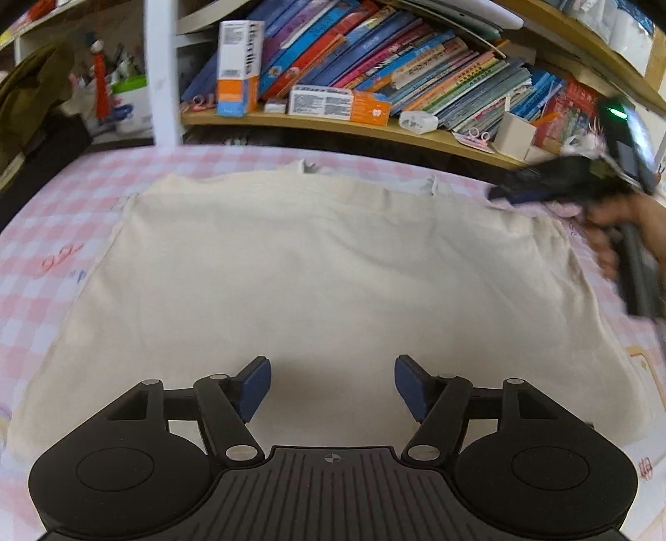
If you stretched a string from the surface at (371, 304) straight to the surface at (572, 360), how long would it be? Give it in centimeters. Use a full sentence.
The segment joining the surface at (371, 304) and the surface at (572, 360) has a length of 19.3 cm.
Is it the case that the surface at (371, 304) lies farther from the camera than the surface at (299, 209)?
No
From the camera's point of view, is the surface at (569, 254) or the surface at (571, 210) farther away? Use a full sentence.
Of the surface at (571, 210) and the surface at (569, 254), the one sitting further away is the surface at (571, 210).
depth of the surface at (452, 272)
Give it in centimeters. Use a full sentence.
The distance between the lens and the surface at (452, 272) is 26.6 cm.
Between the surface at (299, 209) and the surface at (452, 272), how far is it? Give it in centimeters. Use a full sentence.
The 3D distance between the surface at (452, 272) and the surface at (299, 209) comes to 15.1 cm.
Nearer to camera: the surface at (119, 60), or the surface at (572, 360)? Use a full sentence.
In the depth comparison of the surface at (119, 60) and the surface at (572, 360), the closer one is the surface at (572, 360).
